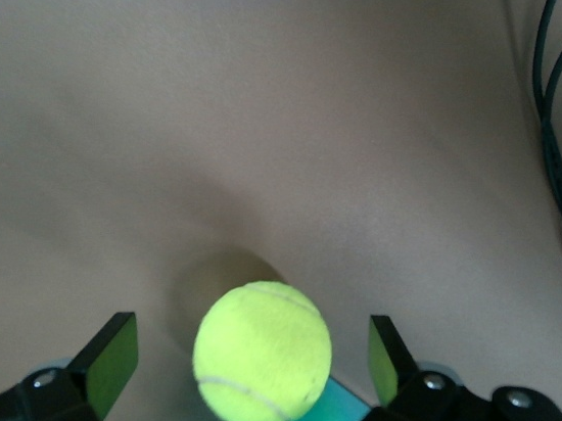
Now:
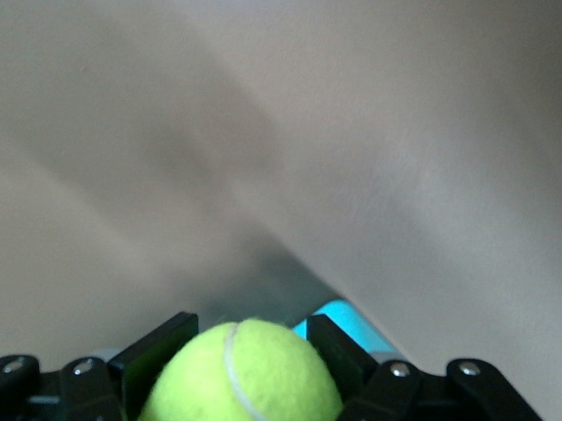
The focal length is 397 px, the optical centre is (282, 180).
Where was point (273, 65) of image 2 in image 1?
[216, 136]
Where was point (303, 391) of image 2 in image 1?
moved
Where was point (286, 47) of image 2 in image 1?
[225, 118]
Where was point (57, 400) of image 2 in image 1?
on the gripper
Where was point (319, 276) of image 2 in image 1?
hidden
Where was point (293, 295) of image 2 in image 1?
hidden
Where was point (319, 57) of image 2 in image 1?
[257, 122]
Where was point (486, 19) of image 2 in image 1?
[400, 67]
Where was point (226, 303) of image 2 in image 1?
hidden
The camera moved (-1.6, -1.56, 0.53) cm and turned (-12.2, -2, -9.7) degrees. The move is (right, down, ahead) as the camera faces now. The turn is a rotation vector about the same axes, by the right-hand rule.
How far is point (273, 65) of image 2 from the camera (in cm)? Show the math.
Match in image 1: (216, 136)
Lens distortion: small
Corrected for the turn = (216, 136) rotated by (12.2, 2, 9.7) degrees = (243, 38)
Disparity in x = 243 - 273 = -30 px
Pixels from centre = 243 - 282 = -39 px
Depth = (focal length · move right - pixels from centre · move ahead) / disparity = (397 · (-1.6) - (-39) · 0.53) / (-30) = (-635.2 - (-20.67)) / (-30) = -614.53 / (-30) = 20.5 cm
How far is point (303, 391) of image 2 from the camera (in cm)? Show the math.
Match in image 1: it moved, so can't triangulate
Depth ≈ 9.9 cm
